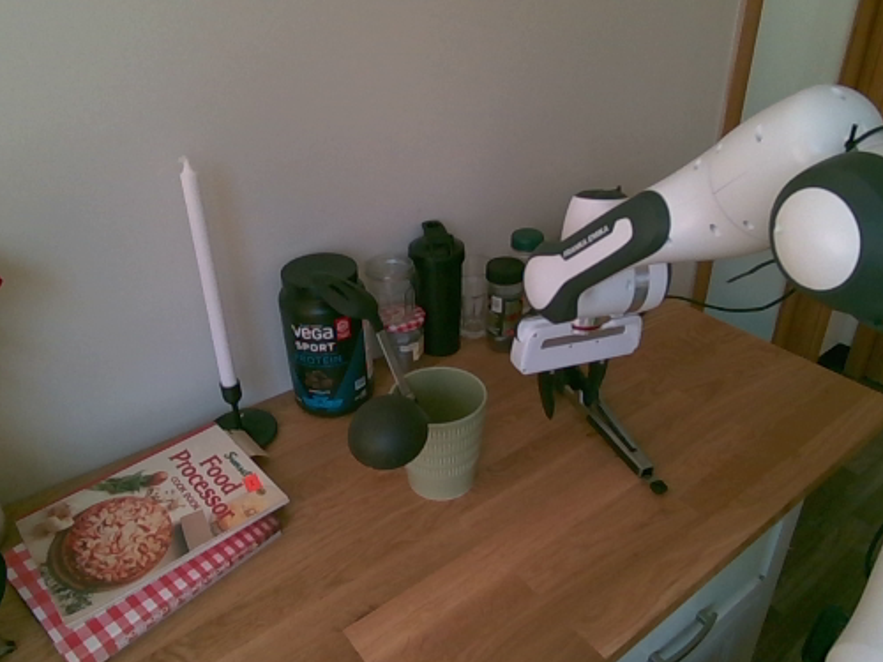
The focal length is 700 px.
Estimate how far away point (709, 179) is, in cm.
61.2
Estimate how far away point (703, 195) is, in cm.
61.9
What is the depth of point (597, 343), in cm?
99.9
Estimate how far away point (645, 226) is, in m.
0.66
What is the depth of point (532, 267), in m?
0.82
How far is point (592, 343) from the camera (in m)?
0.99
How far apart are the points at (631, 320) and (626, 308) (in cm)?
16.4
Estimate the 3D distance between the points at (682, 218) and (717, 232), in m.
0.03
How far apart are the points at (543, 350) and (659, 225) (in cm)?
35.0
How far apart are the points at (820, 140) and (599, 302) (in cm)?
33.3
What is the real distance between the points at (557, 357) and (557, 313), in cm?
18.8
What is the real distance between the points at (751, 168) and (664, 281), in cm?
27.9
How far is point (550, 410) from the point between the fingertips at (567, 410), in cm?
4.4
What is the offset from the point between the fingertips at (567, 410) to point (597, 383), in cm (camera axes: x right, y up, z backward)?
4.2, 4.2, 1.9
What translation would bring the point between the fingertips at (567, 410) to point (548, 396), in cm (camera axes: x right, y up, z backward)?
-3.7, 2.7, 4.5
